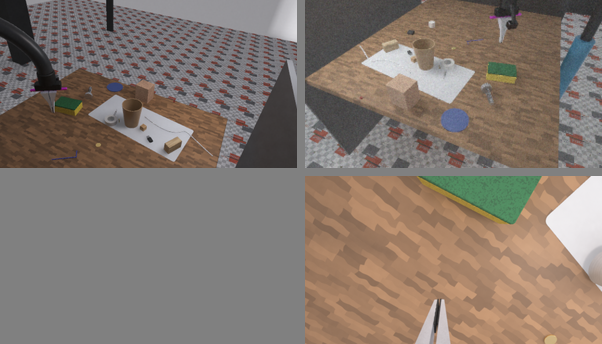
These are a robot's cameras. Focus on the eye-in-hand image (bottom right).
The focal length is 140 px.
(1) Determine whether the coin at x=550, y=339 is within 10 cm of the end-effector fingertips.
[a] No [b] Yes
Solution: [a] No
